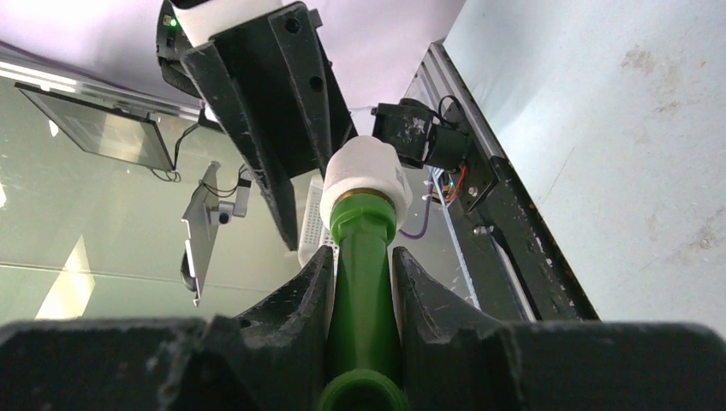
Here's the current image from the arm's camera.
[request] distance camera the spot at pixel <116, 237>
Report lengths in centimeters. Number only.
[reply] 140.9
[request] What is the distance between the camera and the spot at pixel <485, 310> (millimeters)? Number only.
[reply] 454
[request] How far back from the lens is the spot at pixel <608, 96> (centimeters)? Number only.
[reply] 35.6
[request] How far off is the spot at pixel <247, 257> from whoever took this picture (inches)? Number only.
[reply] 63.9
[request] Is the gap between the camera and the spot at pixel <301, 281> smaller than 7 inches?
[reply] Yes.
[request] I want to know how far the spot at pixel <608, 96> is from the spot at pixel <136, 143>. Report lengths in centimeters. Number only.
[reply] 83.0
